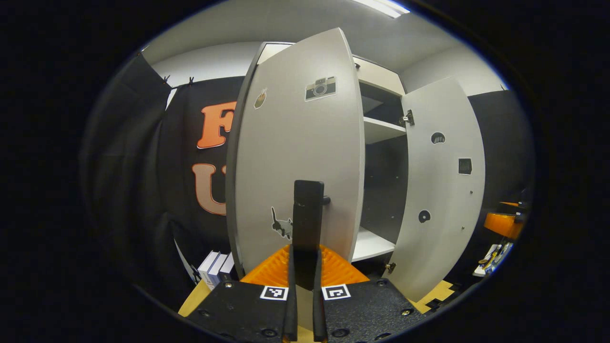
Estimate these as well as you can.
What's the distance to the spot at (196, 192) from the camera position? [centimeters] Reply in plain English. The camera is 71.7 cm from the spot at (196, 192).
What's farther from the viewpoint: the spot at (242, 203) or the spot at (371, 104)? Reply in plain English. The more distant is the spot at (371, 104).
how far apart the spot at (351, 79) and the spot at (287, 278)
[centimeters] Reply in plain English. Best guess: 22.3 cm.
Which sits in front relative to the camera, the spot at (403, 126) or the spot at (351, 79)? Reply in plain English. It's the spot at (351, 79).
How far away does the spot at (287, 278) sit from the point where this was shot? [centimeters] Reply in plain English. It's roughly 7.7 cm from the lens.
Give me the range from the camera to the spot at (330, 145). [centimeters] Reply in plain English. The spot at (330, 145) sits about 15.9 cm away.
